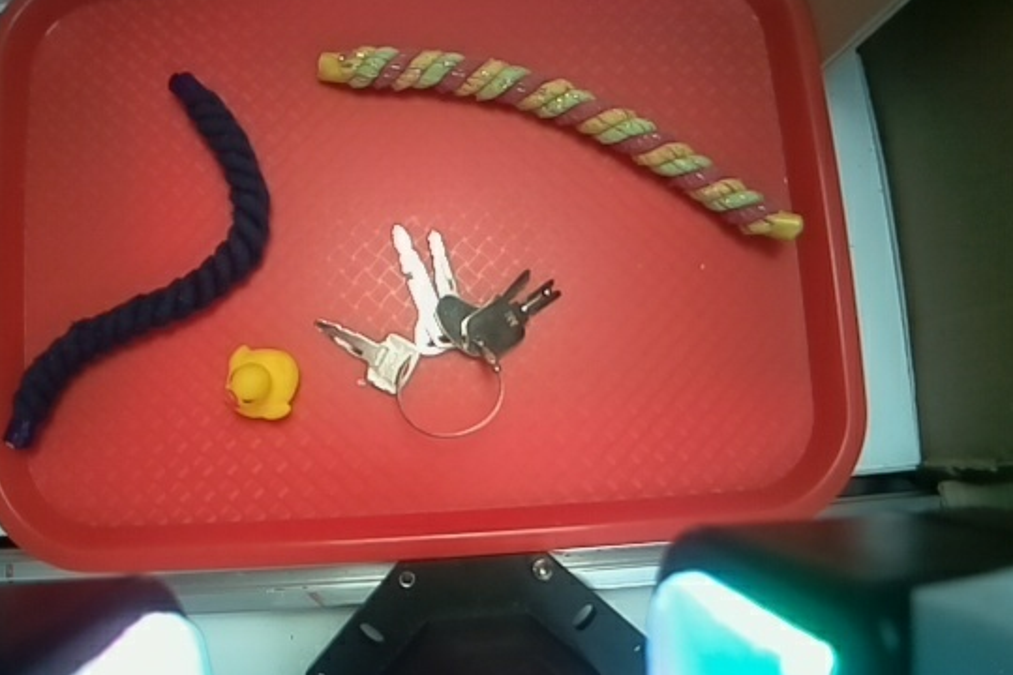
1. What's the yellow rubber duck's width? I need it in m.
0.029 m.
